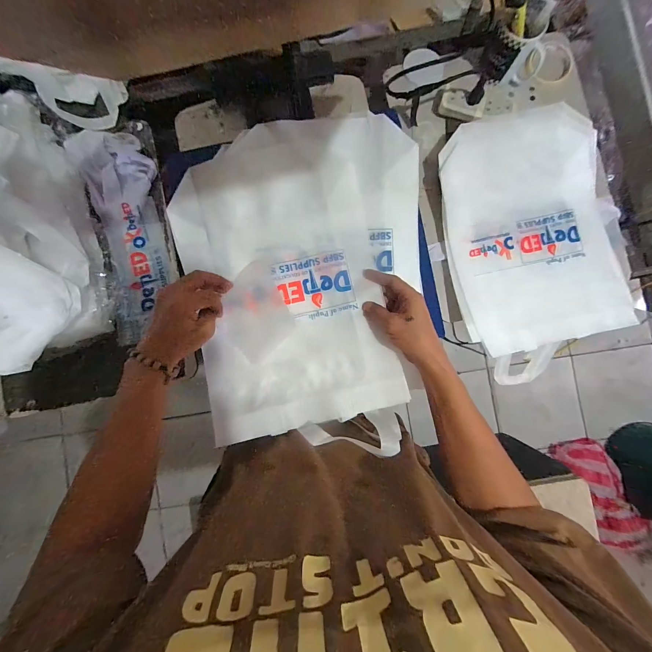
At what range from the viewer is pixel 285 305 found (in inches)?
17.54

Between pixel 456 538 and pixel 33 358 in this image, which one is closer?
pixel 456 538

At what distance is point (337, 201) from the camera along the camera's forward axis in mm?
440

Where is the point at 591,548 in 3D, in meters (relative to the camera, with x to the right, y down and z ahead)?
(0.268, 0.224, 0.293)

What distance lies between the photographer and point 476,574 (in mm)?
213

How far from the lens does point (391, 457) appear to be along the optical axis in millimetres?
355

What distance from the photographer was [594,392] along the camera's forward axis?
127.4 cm

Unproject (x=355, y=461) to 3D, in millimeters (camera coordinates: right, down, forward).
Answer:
(35, 162, 346)

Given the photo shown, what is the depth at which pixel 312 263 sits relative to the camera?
452 mm

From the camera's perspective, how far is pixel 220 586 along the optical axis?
21.5 centimetres

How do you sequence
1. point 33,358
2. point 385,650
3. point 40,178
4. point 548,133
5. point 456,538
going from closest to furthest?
1. point 385,650
2. point 456,538
3. point 33,358
4. point 40,178
5. point 548,133

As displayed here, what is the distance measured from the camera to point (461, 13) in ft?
1.93

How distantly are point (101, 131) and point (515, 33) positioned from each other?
775 millimetres

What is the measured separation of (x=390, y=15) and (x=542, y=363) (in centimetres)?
79.0

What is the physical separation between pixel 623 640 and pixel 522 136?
0.68 m

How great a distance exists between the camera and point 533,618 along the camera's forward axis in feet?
0.62

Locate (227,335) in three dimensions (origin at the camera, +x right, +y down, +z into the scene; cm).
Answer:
(-14.6, 1.4, 43.0)

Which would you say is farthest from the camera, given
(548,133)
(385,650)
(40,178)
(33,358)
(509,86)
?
(509,86)

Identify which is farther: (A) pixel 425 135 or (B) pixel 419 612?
(A) pixel 425 135

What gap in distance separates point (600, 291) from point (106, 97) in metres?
1.02

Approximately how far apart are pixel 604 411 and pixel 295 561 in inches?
64.28

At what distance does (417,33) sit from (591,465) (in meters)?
1.57
